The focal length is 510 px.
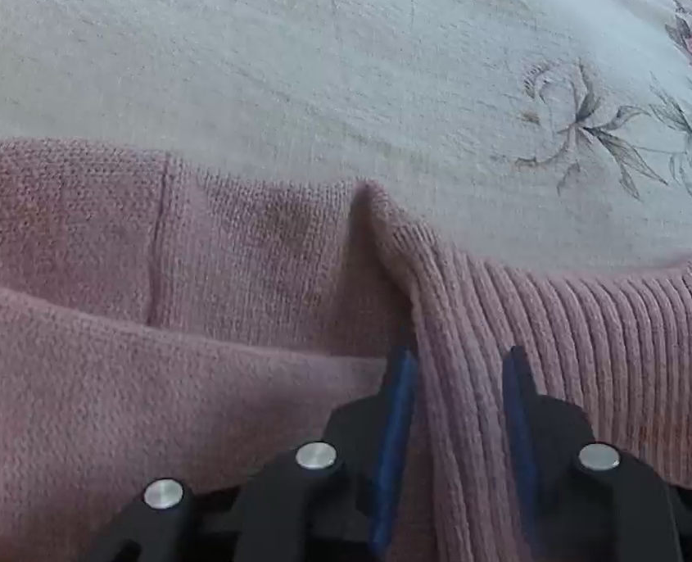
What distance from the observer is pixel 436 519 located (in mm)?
130

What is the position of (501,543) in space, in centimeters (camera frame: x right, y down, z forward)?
(4.1, 7.7, 12.7)

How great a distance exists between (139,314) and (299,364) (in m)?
0.045

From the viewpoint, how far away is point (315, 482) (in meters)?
0.078

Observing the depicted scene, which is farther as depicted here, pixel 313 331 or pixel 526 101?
pixel 526 101

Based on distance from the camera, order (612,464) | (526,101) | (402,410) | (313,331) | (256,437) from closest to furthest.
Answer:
(612,464), (402,410), (256,437), (313,331), (526,101)

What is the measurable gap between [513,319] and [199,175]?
0.103m

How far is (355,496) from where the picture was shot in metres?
0.078

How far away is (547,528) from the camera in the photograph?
0.068 metres

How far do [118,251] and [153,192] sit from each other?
1.8cm

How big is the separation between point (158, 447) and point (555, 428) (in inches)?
3.44

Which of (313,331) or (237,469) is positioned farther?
(313,331)

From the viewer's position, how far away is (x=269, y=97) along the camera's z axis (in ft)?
0.515

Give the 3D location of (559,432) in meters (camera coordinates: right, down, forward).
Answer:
(0.039, 0.030, 0.086)

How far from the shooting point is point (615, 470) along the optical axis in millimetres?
69

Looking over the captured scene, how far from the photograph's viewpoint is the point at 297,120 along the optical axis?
161mm

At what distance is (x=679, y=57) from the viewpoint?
314 mm
